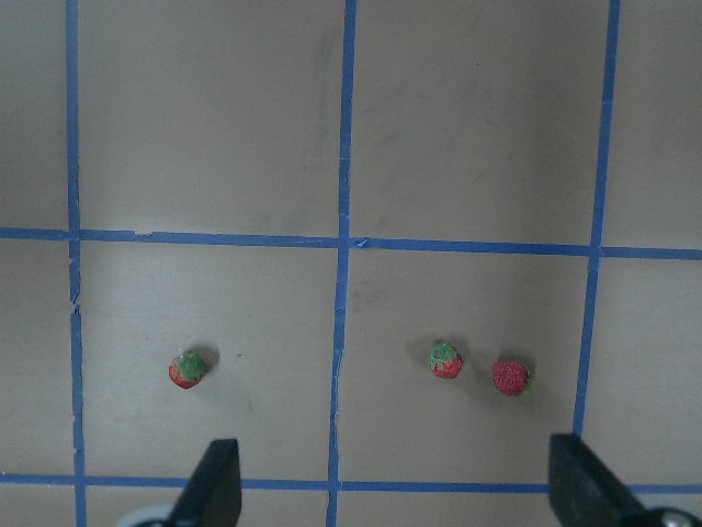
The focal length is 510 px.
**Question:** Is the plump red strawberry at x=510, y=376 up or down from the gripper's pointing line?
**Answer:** Down.

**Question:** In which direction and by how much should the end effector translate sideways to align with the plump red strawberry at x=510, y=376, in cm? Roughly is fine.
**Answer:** Right 13 centimeters.

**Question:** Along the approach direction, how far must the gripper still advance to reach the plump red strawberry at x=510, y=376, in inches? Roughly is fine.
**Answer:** 12 inches.

